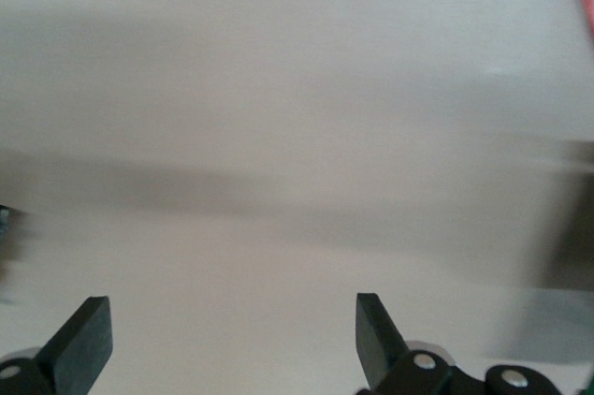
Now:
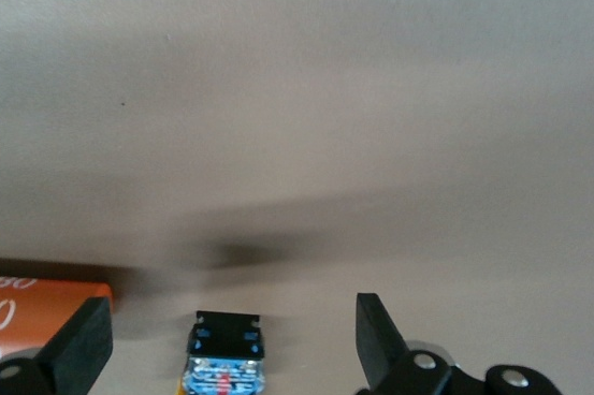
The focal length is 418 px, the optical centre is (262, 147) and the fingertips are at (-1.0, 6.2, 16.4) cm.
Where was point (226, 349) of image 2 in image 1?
out of view
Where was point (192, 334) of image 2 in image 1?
out of view
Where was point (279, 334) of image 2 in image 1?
[21, 226]
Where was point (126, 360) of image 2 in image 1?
out of view
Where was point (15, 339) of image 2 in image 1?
out of view
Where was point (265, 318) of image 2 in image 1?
[9, 210]
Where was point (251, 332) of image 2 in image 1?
out of view
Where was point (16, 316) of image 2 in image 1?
out of view
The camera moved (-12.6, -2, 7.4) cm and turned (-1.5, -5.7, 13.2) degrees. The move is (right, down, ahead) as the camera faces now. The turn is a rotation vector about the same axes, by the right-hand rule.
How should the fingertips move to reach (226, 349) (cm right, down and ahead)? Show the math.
Same point in image 1: out of view, so can't triangulate
Depth by eye ≈ 18.9 cm
Right of the camera = (x − centre x) × depth / focal length = (226 − 262) × 18.9 / 418 = -1.6 cm
Down from the camera = (y − centre y) × depth / focal length = (349 − 147) × 18.9 / 418 = 9.1 cm
From the fingertips = (right, down, depth) − fingertips = (-1.6, 9.1, 18.9) − (-1.0, 6.2, 16.4) = (-0.6, 2.9, 2.5) cm
Would the fingertips close on that exact spot? no
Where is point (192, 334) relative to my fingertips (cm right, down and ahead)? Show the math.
Same point in image 1: out of view, so can't triangulate
Depth by eye ≈ 19.4 cm
Right of the camera = (x − centre x) × depth / focal length = (192 − 262) × 19.4 / 418 = -3.2 cm
Down from the camera = (y − centre y) × depth / focal length = (334 − 147) × 19.4 / 418 = 8.7 cm
From the fingertips = (right, down, depth) − fingertips = (-3.2, 8.7, 19.4) − (-1.0, 6.2, 16.4) = (-2.2, 2.5, 3.0) cm
Would the fingertips close on that exact spot? no
